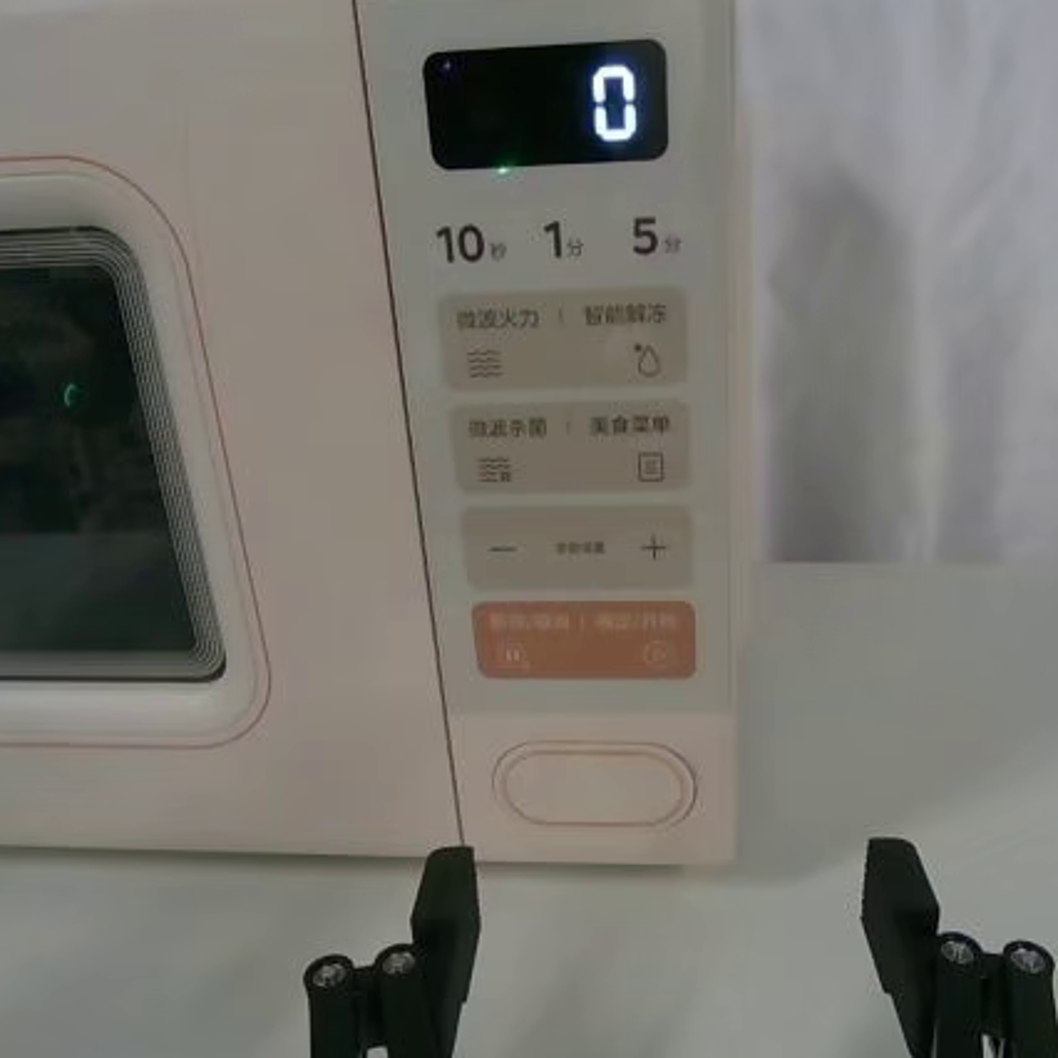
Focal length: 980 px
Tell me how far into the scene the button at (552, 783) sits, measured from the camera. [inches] It's 11.0 in away.
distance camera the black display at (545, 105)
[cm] The black display at (545, 105) sits about 21.0 cm away.
